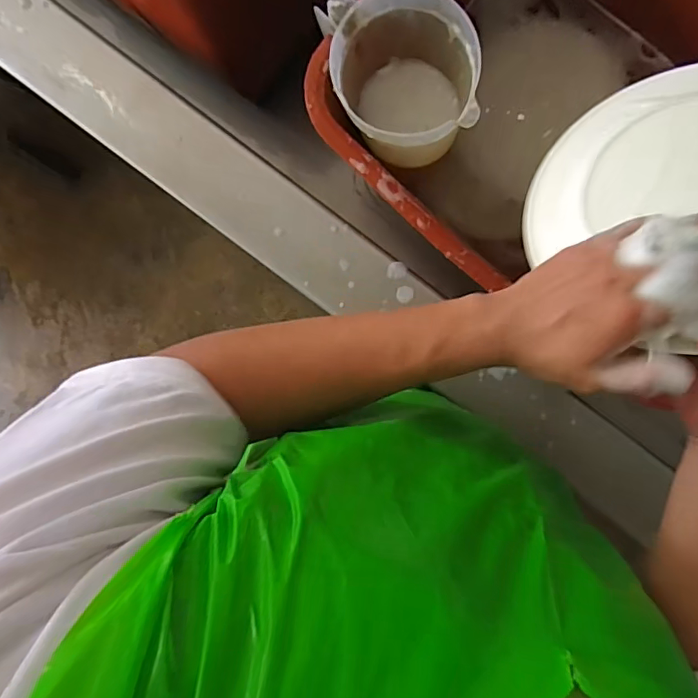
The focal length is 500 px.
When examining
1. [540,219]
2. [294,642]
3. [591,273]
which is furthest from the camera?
[540,219]

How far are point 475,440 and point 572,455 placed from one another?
10.89 inches

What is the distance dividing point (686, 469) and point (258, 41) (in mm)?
724

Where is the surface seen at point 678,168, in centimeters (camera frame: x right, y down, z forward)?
(24.0, -13.1, 33.8)

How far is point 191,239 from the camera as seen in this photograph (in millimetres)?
1422

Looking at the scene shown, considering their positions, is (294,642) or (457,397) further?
(457,397)

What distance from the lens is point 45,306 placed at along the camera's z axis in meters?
1.53

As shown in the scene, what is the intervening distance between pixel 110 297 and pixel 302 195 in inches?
40.84

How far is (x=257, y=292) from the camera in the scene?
142.6 cm

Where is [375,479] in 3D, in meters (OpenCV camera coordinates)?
(0.016, 0.070, 0.267)

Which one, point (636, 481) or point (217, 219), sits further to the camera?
point (217, 219)

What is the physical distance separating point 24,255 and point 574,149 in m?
1.54

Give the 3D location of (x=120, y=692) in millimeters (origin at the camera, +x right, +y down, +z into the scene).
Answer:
(-60, 93, 145)

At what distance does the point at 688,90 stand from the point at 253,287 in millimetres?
1179

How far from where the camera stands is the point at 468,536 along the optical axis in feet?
0.82

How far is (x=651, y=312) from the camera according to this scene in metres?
0.29

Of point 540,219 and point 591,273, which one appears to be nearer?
point 591,273

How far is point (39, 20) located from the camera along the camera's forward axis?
0.68 metres

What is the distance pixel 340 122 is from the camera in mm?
549

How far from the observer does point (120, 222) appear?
57.67 inches

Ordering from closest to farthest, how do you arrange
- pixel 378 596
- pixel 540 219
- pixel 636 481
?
pixel 378 596 → pixel 540 219 → pixel 636 481

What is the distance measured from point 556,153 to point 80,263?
1.41 metres

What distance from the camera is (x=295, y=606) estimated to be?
18.4 cm
